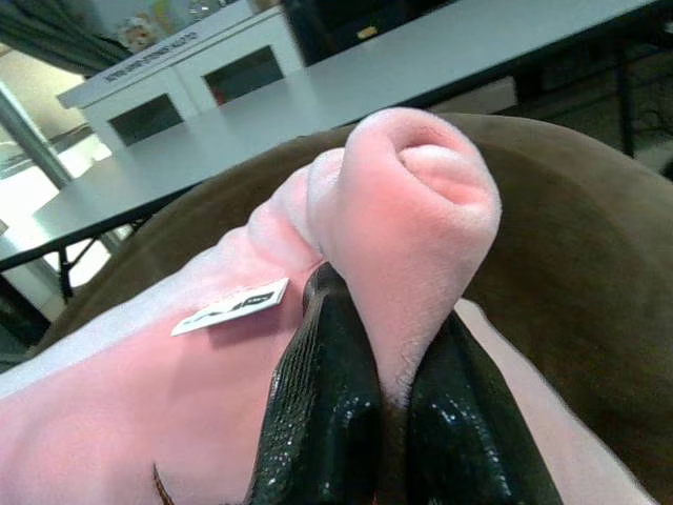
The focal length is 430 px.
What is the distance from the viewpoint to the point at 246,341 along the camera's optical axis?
0.11 meters

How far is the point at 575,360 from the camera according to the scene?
0.41 metres

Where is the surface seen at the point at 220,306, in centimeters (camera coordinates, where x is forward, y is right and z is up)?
(11.7, -3.2, -1.6)

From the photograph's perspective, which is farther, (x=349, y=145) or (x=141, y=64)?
(x=141, y=64)

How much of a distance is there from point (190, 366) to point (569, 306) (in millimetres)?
392

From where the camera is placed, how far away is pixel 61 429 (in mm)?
116

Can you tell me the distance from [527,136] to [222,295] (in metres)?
0.46

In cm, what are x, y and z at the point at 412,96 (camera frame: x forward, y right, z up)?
(64.6, 11.5, 23.2)

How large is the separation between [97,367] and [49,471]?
27mm

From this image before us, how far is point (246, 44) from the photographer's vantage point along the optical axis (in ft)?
3.94

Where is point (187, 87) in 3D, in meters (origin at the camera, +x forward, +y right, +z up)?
(1.268, -0.442, 0.481)

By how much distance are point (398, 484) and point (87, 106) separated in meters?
1.54

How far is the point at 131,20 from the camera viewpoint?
139.0cm

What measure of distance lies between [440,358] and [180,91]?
1.39m

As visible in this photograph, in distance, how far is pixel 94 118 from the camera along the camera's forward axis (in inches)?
52.16

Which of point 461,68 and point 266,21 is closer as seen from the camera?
point 461,68

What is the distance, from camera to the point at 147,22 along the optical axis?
1.40 meters

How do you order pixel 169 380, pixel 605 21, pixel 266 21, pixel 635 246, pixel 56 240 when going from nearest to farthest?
pixel 169 380, pixel 635 246, pixel 605 21, pixel 56 240, pixel 266 21

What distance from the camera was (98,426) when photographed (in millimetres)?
114

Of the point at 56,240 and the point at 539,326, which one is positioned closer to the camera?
the point at 539,326

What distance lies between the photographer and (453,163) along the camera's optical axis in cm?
6.6

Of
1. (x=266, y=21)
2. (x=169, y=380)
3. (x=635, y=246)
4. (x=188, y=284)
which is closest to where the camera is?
(x=169, y=380)

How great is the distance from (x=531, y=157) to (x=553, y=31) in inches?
11.58
